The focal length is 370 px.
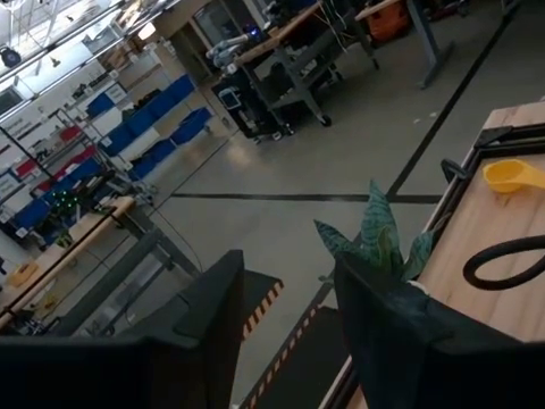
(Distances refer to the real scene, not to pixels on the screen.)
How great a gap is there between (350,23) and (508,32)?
61.94 inches

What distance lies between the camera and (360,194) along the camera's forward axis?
257.3cm

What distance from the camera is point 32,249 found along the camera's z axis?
3.113 metres

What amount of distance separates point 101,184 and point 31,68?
4.007ft

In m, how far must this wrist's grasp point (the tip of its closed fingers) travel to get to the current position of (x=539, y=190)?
0.709

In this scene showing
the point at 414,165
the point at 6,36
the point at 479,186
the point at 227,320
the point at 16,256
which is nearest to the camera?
the point at 227,320

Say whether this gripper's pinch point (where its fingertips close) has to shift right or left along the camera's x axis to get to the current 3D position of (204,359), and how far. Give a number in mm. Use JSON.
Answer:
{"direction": "left", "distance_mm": 18}

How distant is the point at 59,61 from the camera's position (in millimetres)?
3004

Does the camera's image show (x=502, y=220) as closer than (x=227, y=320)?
No

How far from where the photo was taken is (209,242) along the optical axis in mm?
3291

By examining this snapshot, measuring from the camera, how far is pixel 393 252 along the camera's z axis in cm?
50.3

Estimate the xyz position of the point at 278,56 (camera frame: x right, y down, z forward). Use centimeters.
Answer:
(6.0, -150.3, 373.7)

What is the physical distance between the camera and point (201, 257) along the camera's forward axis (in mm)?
3158

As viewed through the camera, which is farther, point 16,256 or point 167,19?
point 167,19

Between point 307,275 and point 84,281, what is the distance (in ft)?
4.827

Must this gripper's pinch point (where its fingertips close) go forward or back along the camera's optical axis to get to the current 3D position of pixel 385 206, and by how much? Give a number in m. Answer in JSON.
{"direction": "forward", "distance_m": 0.406}

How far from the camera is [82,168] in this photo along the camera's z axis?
3.132 m

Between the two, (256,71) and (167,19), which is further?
(256,71)

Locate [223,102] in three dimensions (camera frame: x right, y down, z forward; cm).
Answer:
(-59.0, -120.4, 435.5)

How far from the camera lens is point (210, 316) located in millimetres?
64

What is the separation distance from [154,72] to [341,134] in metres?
1.822

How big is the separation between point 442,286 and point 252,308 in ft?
5.802

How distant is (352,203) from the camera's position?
2.539m

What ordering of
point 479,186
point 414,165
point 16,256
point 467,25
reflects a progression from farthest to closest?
point 467,25, point 16,256, point 414,165, point 479,186

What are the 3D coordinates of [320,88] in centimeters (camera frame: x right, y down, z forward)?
(61.3, -149.0, 473.4)

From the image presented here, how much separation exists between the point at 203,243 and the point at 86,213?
1275 millimetres

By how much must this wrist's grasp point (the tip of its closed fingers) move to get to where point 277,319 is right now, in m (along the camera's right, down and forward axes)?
(0.019, 0.630, 1.955)
